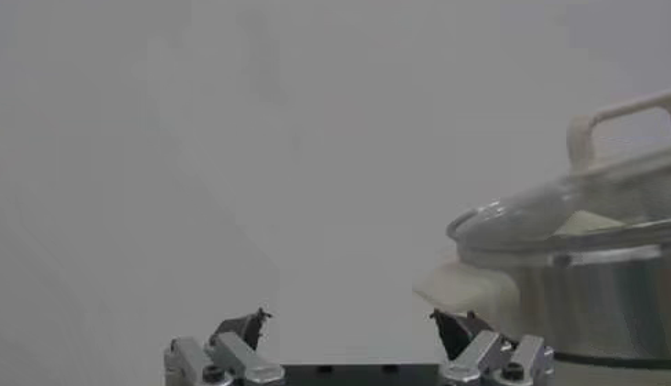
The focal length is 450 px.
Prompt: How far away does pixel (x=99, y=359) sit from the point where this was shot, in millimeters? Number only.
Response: 567

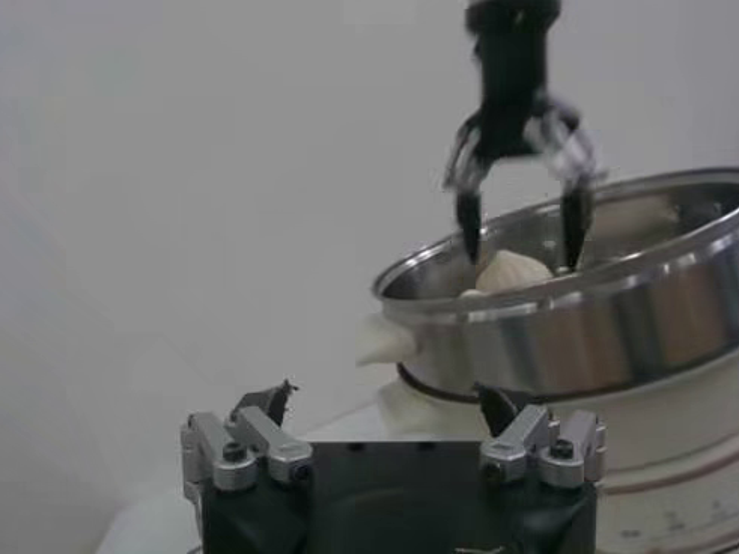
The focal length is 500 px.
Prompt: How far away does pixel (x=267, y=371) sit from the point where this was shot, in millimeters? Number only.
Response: 684

